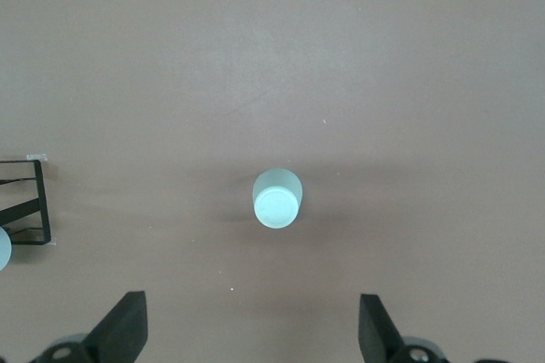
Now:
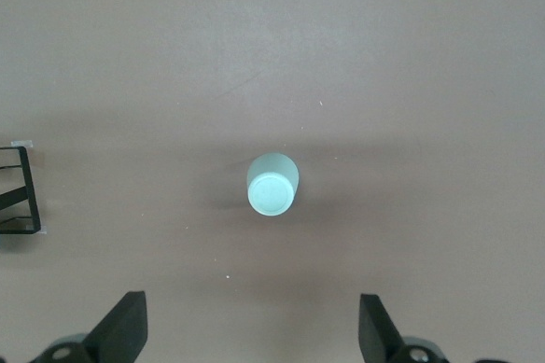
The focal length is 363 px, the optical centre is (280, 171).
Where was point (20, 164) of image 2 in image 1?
[34, 177]
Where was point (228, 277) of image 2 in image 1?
[232, 289]
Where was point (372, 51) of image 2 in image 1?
[373, 73]
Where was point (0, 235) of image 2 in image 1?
[13, 245]
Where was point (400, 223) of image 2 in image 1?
[401, 237]
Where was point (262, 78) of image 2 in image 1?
[269, 97]
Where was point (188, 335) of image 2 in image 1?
[192, 348]
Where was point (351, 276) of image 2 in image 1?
[353, 290]
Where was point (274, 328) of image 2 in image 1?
[277, 342]
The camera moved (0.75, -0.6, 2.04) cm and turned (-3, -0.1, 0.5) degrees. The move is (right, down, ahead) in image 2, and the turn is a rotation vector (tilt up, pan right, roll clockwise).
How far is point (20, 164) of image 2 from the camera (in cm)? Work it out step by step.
In image 1: (34, 177)
Lens distortion: small
Without the rotation = (34, 177) rotated by (3, 0.1, -0.5) degrees = (35, 160)
Shift in x = 35 − 20 = 15 px
Pixels from centre = 35 − 280 = -245 px
Depth = (focal length × move right − pixels from centre × move ahead) / shift = (363 × 0.75 − (-245) × 2.04) / 15 = (272.25 − (-499.8)) / 15 = 772.05 / 15 = 51.5 cm
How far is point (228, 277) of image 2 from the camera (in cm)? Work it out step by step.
In image 1: (232, 289)
Lens distortion: small
Without the rotation = (232, 289) rotated by (3, 0.1, -0.5) degrees = (234, 269)
Shift in y = 269 − 277 = -8 px, too small to triangulate
Estimated depth ≈ 56.4 cm
